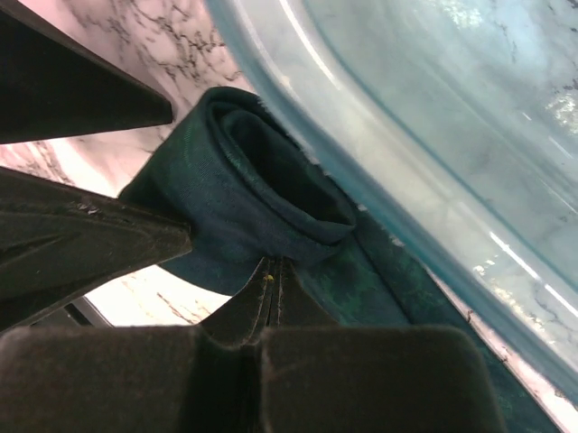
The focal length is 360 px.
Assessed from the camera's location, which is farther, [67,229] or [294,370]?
[67,229]

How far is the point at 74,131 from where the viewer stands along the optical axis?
0.159m

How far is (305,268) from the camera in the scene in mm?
146

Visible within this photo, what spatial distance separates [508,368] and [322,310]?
0.362 ft

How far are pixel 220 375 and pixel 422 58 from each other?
0.120 meters

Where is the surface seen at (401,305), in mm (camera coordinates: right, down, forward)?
(47, 37, 152)

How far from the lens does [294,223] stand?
130 mm

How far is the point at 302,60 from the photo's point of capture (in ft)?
0.452

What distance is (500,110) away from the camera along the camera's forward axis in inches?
4.62

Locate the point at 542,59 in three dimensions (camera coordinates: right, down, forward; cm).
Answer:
(7.7, -4.9, 10.8)

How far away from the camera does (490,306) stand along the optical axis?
0.467ft

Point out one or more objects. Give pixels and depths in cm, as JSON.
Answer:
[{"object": "roll", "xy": [235, 189], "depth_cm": 11.7}]

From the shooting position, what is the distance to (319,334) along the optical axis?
0.034m

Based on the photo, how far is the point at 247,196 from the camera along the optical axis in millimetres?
119

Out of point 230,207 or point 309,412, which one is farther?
point 230,207

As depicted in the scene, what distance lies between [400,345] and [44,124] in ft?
0.576

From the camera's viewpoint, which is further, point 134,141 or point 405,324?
point 134,141

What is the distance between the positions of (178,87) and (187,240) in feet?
0.278
